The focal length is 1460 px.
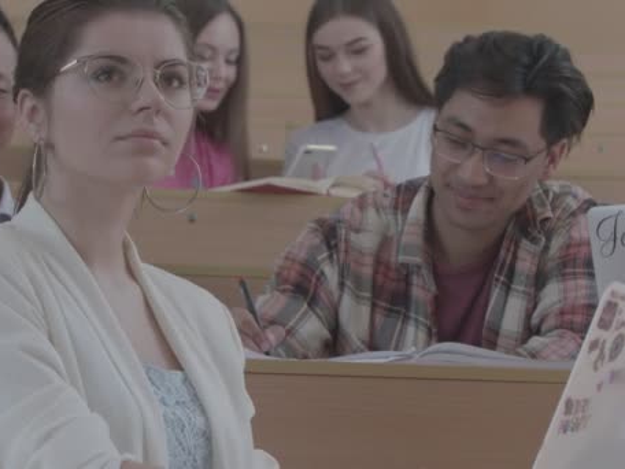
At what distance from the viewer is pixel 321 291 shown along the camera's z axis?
2.10 meters

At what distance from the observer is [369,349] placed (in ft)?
6.87

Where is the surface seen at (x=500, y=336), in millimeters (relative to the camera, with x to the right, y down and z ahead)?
(267, 145, 2067)

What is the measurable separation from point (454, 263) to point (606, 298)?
3.85ft

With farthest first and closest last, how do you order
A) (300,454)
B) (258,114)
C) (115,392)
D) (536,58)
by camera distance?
1. (258,114)
2. (536,58)
3. (300,454)
4. (115,392)

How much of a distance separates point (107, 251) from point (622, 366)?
1.73ft

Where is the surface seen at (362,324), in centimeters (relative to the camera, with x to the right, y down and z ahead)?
(7, 13, 209)

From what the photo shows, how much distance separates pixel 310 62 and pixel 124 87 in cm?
234

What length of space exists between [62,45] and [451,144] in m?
0.87

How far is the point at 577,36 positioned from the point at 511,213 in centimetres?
433

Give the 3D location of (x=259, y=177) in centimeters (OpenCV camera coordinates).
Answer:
(-14, -15, 391)

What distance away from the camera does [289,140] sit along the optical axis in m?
3.64

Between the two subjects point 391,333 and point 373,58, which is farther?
point 373,58

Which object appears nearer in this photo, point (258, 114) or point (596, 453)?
point (596, 453)

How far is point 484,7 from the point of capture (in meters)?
6.45

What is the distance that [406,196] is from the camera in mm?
2168

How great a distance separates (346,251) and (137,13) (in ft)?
2.85

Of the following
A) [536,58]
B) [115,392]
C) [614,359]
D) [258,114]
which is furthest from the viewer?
[258,114]

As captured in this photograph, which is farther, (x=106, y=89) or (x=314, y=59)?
(x=314, y=59)

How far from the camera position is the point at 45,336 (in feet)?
3.92

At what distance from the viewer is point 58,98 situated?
1.31 meters

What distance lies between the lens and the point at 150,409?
1.23m

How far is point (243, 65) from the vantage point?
11.5ft
